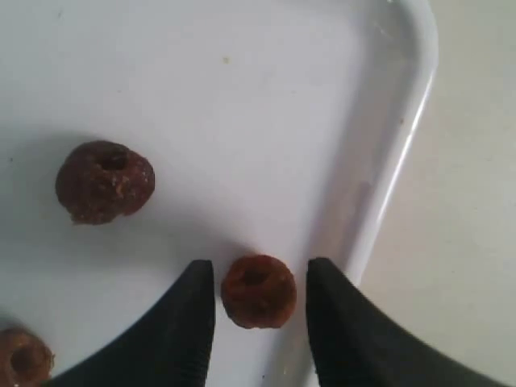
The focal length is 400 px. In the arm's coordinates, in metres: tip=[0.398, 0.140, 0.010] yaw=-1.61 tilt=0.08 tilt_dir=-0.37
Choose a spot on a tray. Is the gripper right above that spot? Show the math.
Tray: at (271, 112)
Spot straight below the gripper: (259, 266)
Error right in the picture ≈ 0.003 m
Error up in the picture ≈ 0.050 m
Picture right, in the arm's axes = (cos(yaw), sin(yaw)) = (cos(-1.61), sin(-1.61)) = (-0.039, -0.999)
Picture up, in the arm's axes = (-sin(yaw), cos(yaw)) = (0.999, -0.039)
Move = error right × picture right + error up × picture up = 0.003 × (-0.039, -0.999) + 0.050 × (0.999, -0.039) = (0.050, -0.005) m
Target = tip + move = (0.398, 0.140) + (0.050, -0.005) = (0.448, 0.135) m
Length of the move = √(0.050² + (-0.005)²) = 0.050 m
Lined up (within 0.02 m)? 0.050 ≥ 0.02, so no
